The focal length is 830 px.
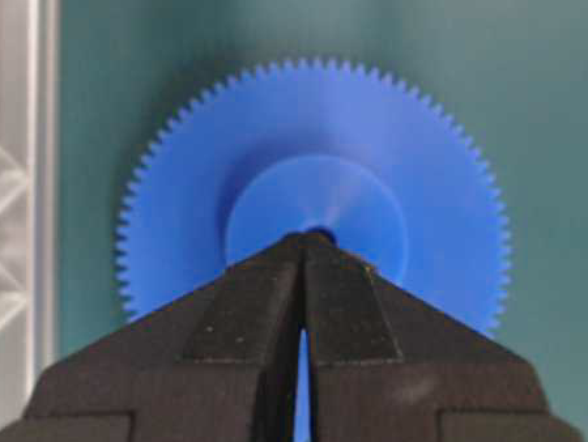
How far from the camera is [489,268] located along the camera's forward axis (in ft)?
0.834

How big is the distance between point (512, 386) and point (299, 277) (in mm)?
60

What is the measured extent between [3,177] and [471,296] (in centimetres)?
14.1

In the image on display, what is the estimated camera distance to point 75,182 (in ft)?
0.866

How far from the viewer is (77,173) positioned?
0.868 ft

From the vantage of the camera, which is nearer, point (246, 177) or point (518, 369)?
point (518, 369)

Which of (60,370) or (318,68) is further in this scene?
(318,68)

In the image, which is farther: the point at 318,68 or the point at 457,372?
the point at 318,68

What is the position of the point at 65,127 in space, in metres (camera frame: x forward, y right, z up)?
(0.265, -0.072, 0.029)

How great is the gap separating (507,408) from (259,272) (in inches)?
2.26

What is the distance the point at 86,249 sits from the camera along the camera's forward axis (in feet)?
0.856

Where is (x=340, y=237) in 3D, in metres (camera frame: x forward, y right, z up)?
(0.255, 0.014, -0.005)

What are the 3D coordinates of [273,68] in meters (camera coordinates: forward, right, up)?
(0.261, -0.006, 0.048)

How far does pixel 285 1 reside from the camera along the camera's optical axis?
0.903 ft

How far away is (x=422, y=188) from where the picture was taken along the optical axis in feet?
0.846

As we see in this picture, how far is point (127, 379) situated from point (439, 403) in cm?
3.5

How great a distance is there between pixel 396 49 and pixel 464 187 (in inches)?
2.15

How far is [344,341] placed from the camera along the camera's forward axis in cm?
10.3

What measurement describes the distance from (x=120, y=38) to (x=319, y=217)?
8.7 centimetres

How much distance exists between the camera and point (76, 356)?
100 millimetres

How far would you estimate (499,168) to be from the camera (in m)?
0.273
